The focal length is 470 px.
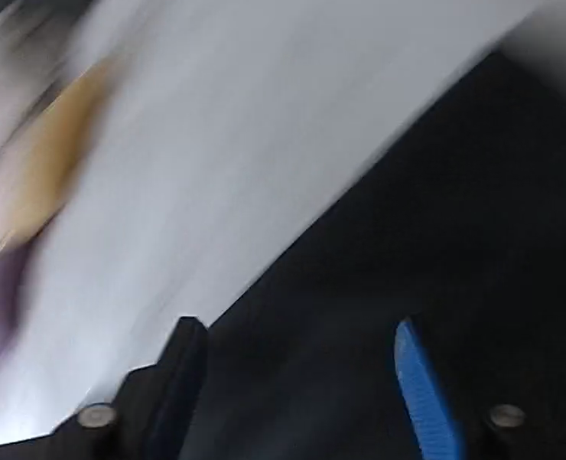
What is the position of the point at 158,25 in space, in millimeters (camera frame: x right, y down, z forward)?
(-263, -422, 894)

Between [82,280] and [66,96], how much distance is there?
732 millimetres

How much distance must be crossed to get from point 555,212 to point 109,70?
132.2cm

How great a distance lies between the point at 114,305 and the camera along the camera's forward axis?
45.5cm

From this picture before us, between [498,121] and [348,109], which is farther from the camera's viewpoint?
[348,109]

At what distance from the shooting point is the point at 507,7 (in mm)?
177

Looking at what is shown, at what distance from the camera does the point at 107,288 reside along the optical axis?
494 mm

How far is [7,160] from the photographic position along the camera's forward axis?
1.603m

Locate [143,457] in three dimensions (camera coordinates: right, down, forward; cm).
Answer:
(-2.4, 3.9, 7.2)

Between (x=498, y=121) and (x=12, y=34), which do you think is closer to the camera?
(x=498, y=121)

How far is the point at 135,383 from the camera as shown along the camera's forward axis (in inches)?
3.56

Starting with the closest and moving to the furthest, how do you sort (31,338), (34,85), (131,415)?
(131,415), (31,338), (34,85)

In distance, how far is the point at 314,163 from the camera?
0.253 meters

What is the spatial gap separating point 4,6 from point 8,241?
133.3cm

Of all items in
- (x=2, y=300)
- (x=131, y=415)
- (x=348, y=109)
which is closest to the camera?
(x=131, y=415)

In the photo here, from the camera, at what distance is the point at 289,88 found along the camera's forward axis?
307mm

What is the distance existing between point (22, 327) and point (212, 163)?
2.733ft

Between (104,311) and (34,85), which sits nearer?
(104,311)

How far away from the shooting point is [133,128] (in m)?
0.677

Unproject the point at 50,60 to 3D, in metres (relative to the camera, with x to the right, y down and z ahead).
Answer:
(-0.912, -0.645, 1.592)

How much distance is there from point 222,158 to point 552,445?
316 mm

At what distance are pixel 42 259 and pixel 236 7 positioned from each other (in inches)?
30.00

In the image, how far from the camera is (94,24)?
172.9 cm
